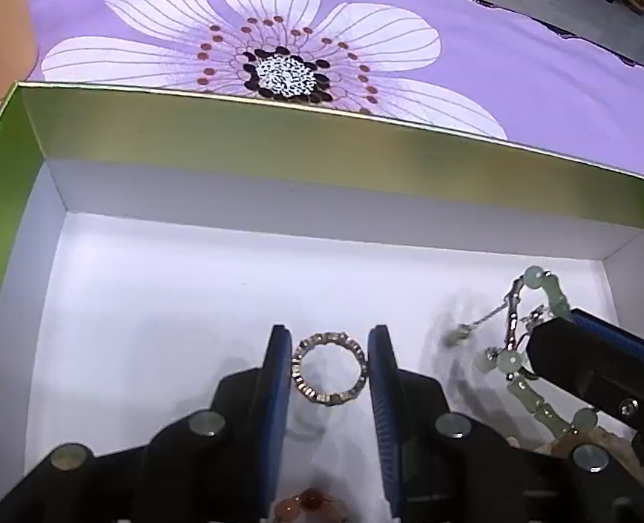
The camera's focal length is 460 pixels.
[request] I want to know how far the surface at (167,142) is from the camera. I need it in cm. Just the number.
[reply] 13.1
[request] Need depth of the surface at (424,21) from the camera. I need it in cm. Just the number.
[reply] 28.8
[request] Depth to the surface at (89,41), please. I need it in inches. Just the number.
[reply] 8.2
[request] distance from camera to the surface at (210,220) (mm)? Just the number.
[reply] 173
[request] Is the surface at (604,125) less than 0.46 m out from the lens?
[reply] Yes
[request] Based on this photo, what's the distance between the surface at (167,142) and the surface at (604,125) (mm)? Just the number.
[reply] 320
